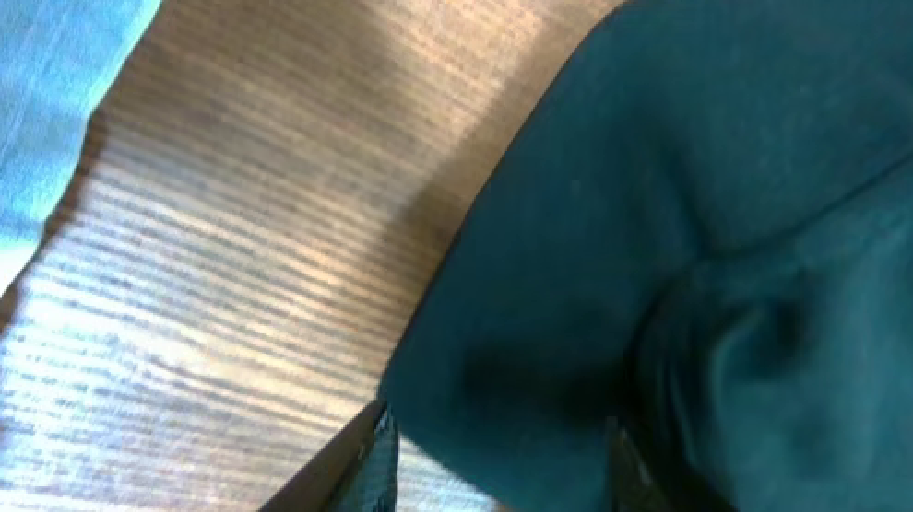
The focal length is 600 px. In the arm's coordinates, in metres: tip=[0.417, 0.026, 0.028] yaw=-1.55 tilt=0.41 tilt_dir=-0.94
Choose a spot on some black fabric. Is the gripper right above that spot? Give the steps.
Black fabric: pixel (782, 216)
Spot straight below the gripper: (440, 332)
Gap right in the image ≈ 0.091 m
Gap up in the image ≈ 0.020 m
Image right, in the arm's axes = (cos(yaw), sin(yaw)) = (cos(-1.55), sin(-1.55)) = (0.021, -1.000)
Image up, in the arm's axes = (-sin(yaw), cos(yaw)) = (1.000, 0.021)
Move = gap right · image right + gap up · image up = 0.091 · (0.021, -1.000) + 0.020 · (1.000, 0.021) = (0.022, -0.091) m
Goal = tip + move = (0.417, 0.026) + (0.022, -0.091) = (0.439, -0.065) m
Length of the move = √(0.022² + (-0.091)²) = 0.094 m
Lined up (within 0.02 m)? 0.094 ≥ 0.02, so no
